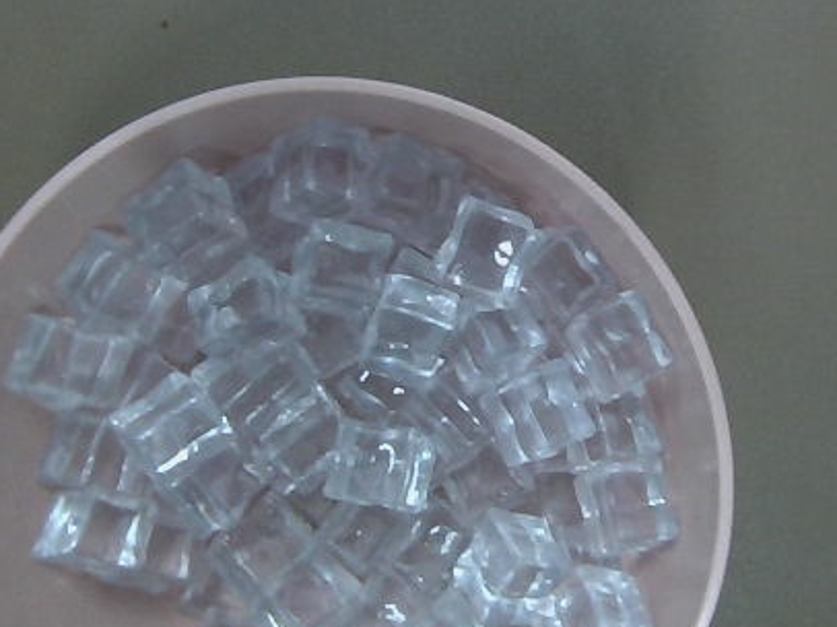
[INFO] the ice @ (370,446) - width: 3.1 centimeters
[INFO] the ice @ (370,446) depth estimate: 28.0 centimeters
